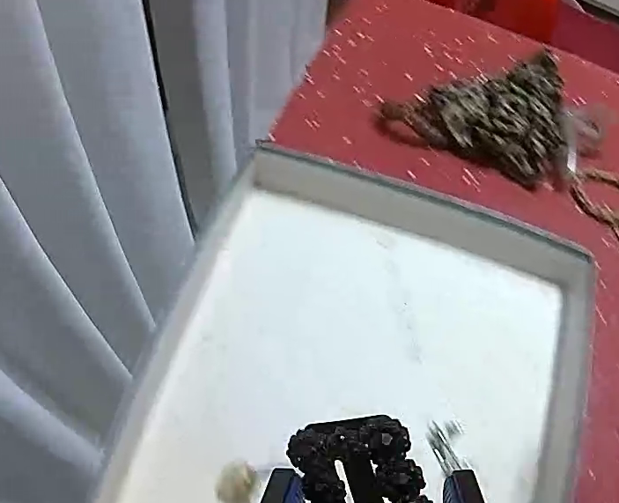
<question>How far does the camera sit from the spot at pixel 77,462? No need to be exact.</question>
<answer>Close to 52 cm.</answer>
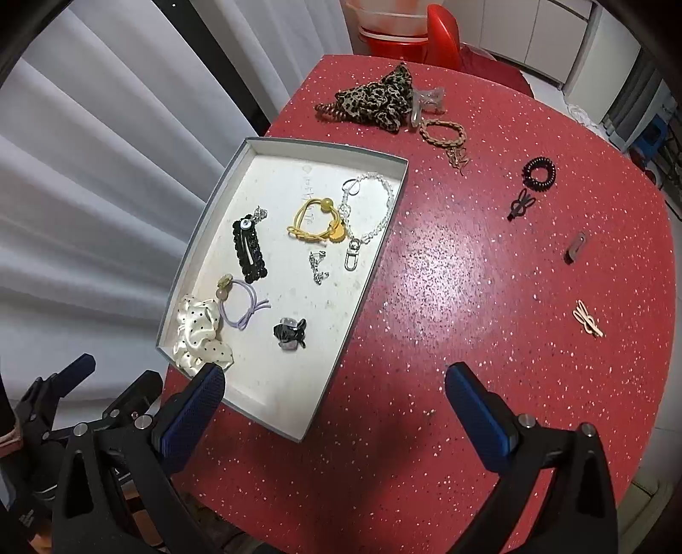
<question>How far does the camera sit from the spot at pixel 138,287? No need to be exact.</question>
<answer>Close to 41 cm.</answer>
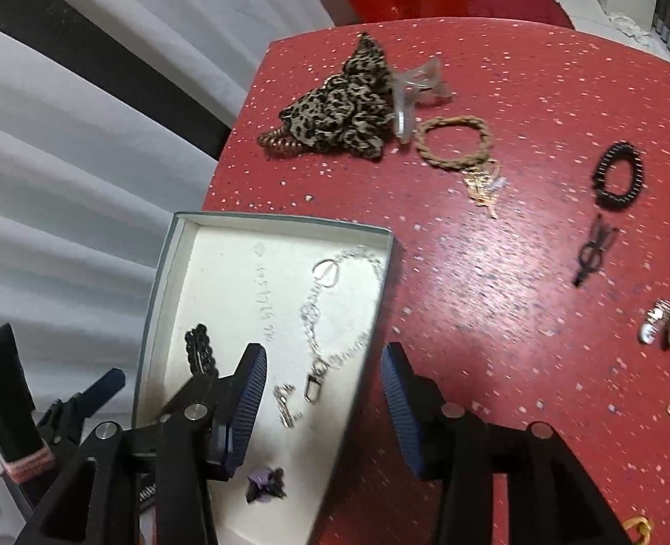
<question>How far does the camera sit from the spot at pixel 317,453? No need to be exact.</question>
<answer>Close to 20 cm.</answer>
